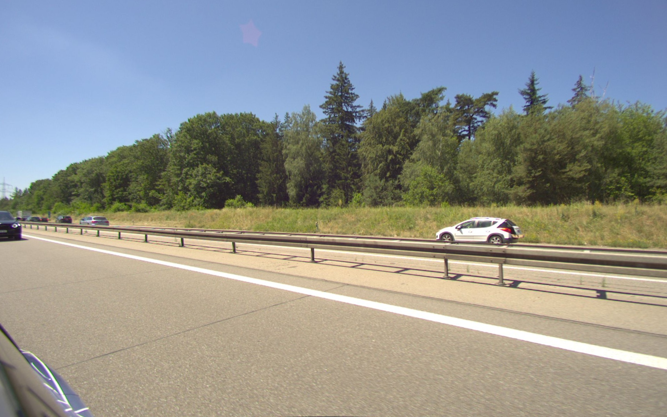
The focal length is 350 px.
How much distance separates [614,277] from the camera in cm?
747

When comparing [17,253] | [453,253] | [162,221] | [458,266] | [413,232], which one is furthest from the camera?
[162,221]

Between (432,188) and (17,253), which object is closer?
(17,253)

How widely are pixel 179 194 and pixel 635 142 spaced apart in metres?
78.6

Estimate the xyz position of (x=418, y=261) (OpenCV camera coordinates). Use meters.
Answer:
(2.68, 1.56, 10.27)

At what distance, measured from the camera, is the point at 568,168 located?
114ft

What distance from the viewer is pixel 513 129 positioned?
3975 cm

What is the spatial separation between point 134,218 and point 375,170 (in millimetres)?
53351

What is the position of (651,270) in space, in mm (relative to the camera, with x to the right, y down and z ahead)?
(4675, 890, 5010)

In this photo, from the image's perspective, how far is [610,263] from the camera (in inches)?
210

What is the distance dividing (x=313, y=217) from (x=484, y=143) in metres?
24.1

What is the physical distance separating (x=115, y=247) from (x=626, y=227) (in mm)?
28020

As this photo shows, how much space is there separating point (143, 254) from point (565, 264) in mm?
12649

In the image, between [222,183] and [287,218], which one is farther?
[222,183]

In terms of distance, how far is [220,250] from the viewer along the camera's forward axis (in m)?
13.6

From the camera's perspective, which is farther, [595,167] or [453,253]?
[595,167]

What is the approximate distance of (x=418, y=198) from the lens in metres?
40.7

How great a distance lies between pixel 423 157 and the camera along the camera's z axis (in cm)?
4573

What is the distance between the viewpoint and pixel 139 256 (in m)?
11.8

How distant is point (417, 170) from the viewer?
46541mm

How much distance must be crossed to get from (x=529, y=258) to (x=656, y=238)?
20.0 metres

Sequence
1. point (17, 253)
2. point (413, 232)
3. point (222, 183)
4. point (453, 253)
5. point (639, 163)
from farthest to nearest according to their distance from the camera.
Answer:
point (222, 183) → point (639, 163) → point (413, 232) → point (17, 253) → point (453, 253)

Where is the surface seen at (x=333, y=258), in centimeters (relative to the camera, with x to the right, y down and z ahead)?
(16, 153, 1083)
